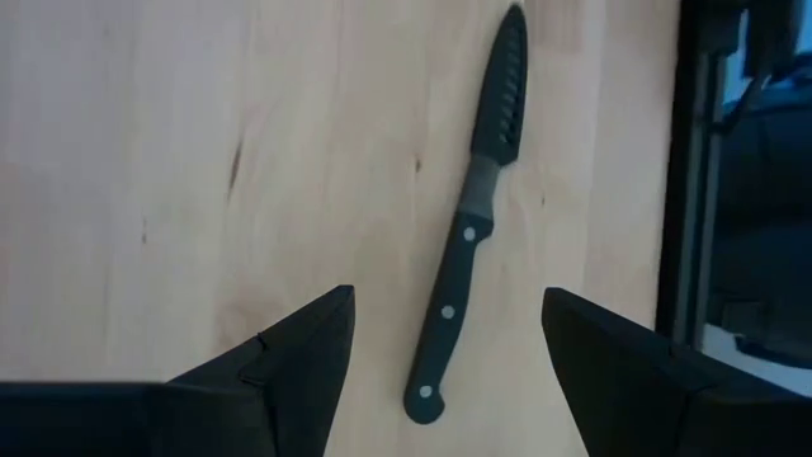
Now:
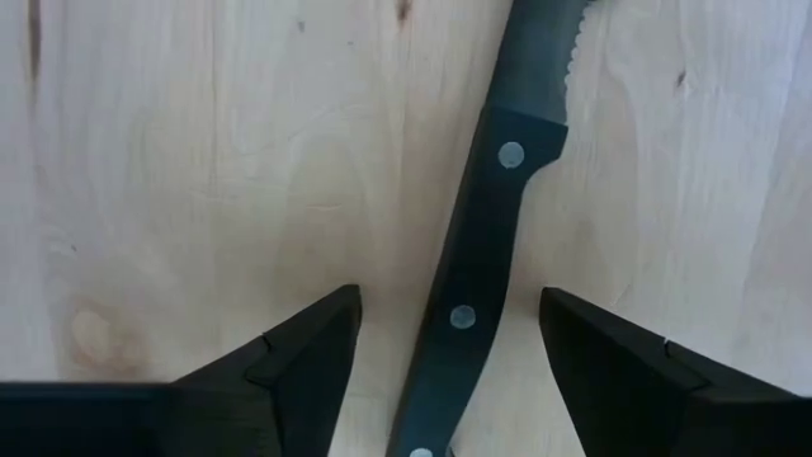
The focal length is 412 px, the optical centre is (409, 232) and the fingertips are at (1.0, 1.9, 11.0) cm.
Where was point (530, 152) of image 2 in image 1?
[478, 233]
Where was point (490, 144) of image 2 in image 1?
[459, 228]
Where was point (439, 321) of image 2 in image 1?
[432, 315]
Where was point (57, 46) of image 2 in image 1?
[245, 175]
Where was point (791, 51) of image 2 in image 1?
[587, 192]
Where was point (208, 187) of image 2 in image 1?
[316, 242]
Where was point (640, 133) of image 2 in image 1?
[526, 226]
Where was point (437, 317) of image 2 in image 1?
[431, 313]
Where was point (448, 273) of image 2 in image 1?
[438, 290]
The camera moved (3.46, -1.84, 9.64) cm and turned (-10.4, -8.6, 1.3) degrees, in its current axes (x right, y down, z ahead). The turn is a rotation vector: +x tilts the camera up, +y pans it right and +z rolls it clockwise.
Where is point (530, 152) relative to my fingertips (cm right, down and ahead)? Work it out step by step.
Same point in image 1: (478, 233)
Lens distortion: small, but there's too little parallax to triangulate reliably
Depth by eye ≈ 9.4 cm
Right of the camera = (x − centre x) × depth / focal length = (530 − 409) × 9.4 / 412 = 2.8 cm
Down from the camera = (y − centre y) × depth / focal length = (152 − 232) × 9.4 / 412 = -1.8 cm
Offset = (right, down, depth) − fingertips = (2.8, -1.8, 9.4) − (1.0, 1.9, 11.0) = (1.8, -3.7, -1.6) cm
Between the fingers? no
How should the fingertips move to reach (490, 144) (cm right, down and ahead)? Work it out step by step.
Same point in image 1: (459, 228)
Lens distortion: small
Without the rotation = (459, 228) rotated by (10.4, 8.6, -1.3) degrees = (524, 149)
Parallax in x = 524 − 490 = 34 px
Pixels from centre = 524 − 409 = 115 px
Depth = (focal length × move right − pixels from centre × move ahead) / parallax = (412 × 3.46 − 115 × 9.64) / 34 = (1425.52 − 1108.6) / 34 = 316.92 / 34 = 9.3 cm
Right of the camera = (x − centre x) × depth / focal length = (490 − 409) × 9.3 / 412 = 1.8 cm
Down from the camera = (y − centre y) × depth / focal length = (144 − 232) × 9.3 / 412 = -2.0 cm
Offset = (right, down, depth) − fingertips = (1.8, -2.0, 9.3) − (1.0, 1.9, 11.0) = (0.8, -3.9, -1.7) cm
Between the fingers? no
